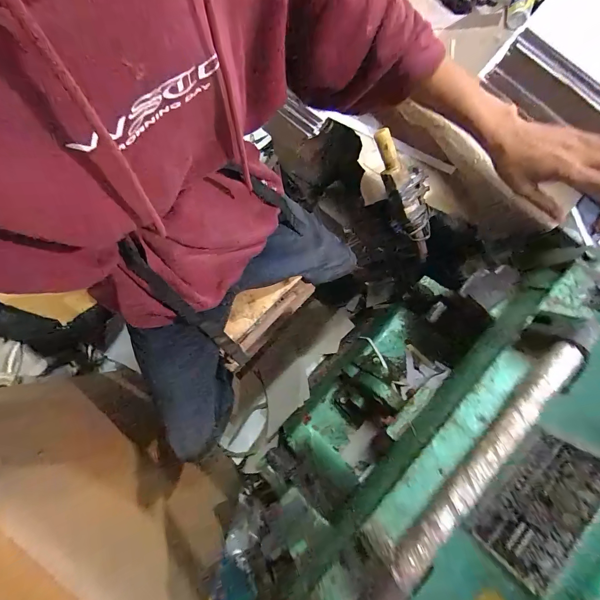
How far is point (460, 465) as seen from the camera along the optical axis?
380 millimetres

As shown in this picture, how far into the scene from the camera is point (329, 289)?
50.12 inches

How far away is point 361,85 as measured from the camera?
420 mm

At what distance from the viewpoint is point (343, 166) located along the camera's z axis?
1264 mm

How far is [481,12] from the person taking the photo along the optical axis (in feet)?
2.56

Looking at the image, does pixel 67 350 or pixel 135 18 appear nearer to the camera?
pixel 135 18

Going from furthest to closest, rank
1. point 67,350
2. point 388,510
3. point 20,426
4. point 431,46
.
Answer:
point 67,350 → point 20,426 → point 388,510 → point 431,46

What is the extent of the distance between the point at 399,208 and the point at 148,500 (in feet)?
2.71

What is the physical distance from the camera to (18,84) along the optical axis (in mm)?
165

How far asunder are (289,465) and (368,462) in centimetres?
20.7

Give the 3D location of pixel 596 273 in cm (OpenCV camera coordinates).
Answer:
(46.7, -4.2, 50.8)

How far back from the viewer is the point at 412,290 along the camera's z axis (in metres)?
0.93

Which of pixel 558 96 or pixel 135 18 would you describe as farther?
pixel 558 96

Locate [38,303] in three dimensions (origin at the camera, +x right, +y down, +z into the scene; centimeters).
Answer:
(-71.9, 0.9, 88.9)

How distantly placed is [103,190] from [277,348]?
103.5 centimetres

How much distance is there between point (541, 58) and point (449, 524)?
740 millimetres

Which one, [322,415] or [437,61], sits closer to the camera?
[437,61]

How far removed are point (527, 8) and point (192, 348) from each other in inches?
39.59

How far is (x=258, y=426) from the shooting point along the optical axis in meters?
1.21

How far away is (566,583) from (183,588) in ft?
1.92

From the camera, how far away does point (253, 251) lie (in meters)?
0.51

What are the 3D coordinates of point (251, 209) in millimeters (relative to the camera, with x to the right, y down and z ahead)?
(-73, -138, 489)

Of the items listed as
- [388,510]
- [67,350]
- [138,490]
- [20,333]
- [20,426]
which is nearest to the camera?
[388,510]
